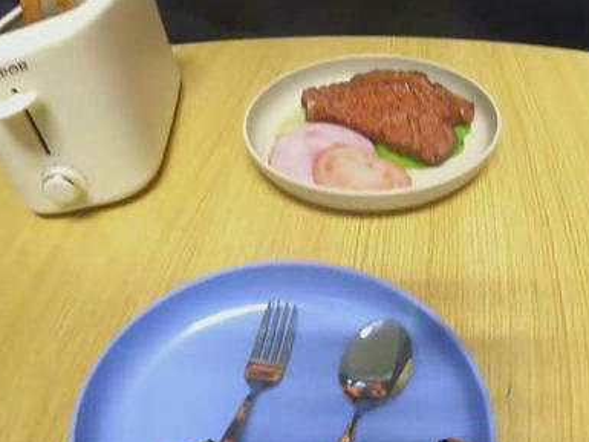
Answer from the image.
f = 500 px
So how far away from us is pixel x=325, y=334 in this picture in centimetres? Roughly is fine. Reply in plain English.
The scene depth at pixel x=325, y=334 is 27cm.
Does pixel x=92, y=89 lie beyond 10cm of the camera? True or false?
true
What's the distance from my viewpoint to the plate at x=135, y=398 in centimetres? Roughly is fine. Reply in plain English.
The distance between the lens and the plate at x=135, y=398 is 25cm.
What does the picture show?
A wooden table holds a blue plate with a fork and spoon, a pale dish with what looks like meat and ham slices, and a cream toaster.
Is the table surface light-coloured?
Yes, it's light wood.
